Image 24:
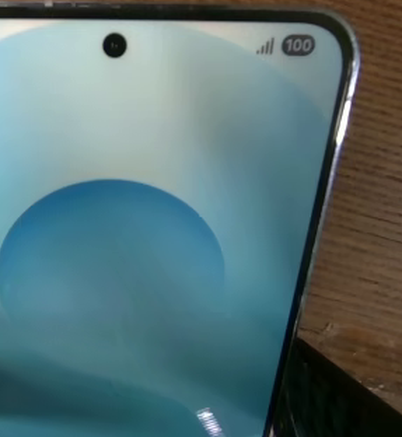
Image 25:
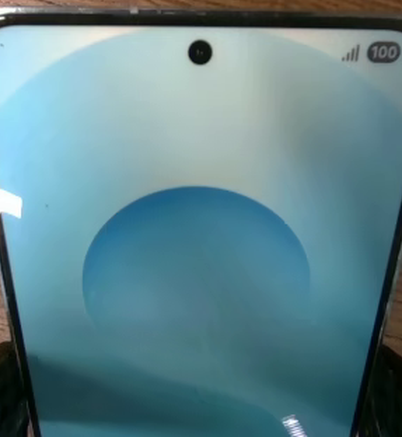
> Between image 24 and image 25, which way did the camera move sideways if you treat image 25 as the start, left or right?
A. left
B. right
B. right
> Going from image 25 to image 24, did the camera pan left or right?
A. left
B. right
B. right
